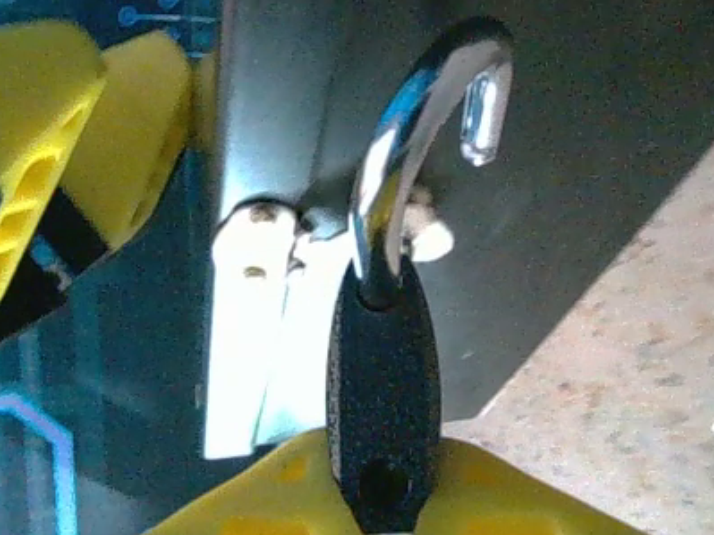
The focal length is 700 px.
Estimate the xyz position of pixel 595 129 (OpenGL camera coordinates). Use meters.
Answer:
(0.036, 0.021, -0.103)

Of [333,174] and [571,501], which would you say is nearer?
[571,501]

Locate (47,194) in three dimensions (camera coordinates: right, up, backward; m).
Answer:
(-0.068, 0.016, -0.154)

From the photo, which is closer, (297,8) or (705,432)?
(297,8)

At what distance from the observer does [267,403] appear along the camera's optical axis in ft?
0.541

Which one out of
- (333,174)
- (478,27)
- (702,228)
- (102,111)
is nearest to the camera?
(478,27)

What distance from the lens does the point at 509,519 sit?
72mm

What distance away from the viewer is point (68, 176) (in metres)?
0.206

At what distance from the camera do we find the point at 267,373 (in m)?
0.150

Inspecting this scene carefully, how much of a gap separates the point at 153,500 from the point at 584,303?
69.8 centimetres

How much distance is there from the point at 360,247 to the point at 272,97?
2.3 cm

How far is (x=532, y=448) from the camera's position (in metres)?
0.191

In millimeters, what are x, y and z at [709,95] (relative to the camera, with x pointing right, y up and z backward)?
(52, 25, -100)

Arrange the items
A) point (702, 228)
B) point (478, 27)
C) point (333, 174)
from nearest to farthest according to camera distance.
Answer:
point (478, 27) < point (333, 174) < point (702, 228)

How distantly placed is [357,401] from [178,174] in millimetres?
166

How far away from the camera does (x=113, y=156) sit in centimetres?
20.6

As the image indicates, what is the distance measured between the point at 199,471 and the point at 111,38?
460 millimetres

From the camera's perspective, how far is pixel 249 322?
5.03 inches

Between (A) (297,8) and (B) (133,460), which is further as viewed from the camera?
(B) (133,460)

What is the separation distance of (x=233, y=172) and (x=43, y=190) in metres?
0.075

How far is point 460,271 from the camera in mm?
134

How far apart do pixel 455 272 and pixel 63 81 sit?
0.088 meters

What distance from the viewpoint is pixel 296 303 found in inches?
4.98
